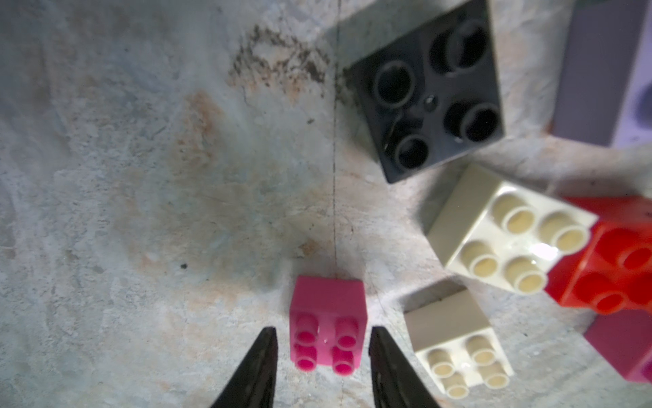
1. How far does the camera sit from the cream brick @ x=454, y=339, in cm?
Approximately 9.2 centimeters.
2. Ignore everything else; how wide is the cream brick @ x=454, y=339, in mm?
32 millimeters or so.
